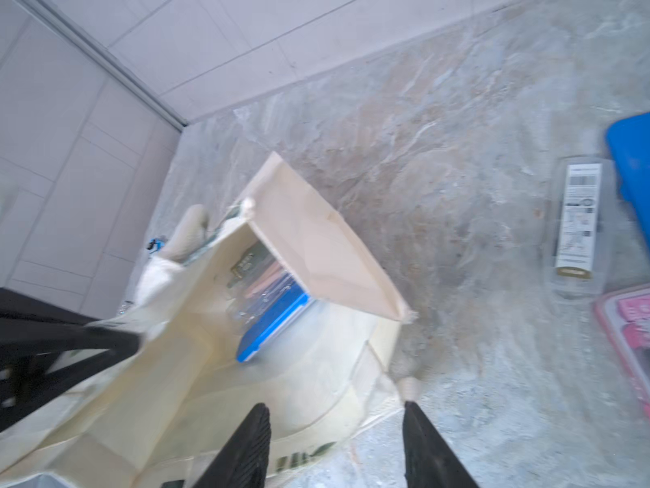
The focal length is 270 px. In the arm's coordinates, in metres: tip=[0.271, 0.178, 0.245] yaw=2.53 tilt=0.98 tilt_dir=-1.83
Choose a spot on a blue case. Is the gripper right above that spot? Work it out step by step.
Blue case: pixel (645, 161)
Where the gripper would land: (439, 399)
Gap right in the picture: about 0.218 m
Gap up in the picture: about 0.194 m
Picture right, in the arm's axes = (cos(yaw), sin(yaw)) = (cos(2.53), sin(2.53)) = (-0.819, 0.574)
Picture up, in the arm's axes = (-sin(yaw), cos(yaw)) = (-0.574, -0.819)
Move = gap right * picture right + gap up * picture up = 0.218 * (-0.819, 0.574) + 0.194 * (-0.574, -0.819) = (-0.290, -0.034) m
Goal = tip + move = (0.271, 0.178) + (-0.290, -0.034) = (-0.019, 0.144) m
Length of the move = sqrt((-0.290)^2 + (-0.034)^2) = 0.292 m
Lined up (within 0.02 m)? 0.292 >= 0.02, so no
